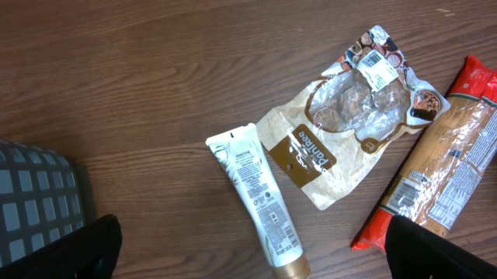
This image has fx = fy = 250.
Q1. am i left of the packet at x=327, y=134
a. Yes
b. No
A1. a. Yes

Q2. lateral offset of the tube at x=235, y=146 from the gripper fingers (cm)?
A2. 1.9 centimetres left

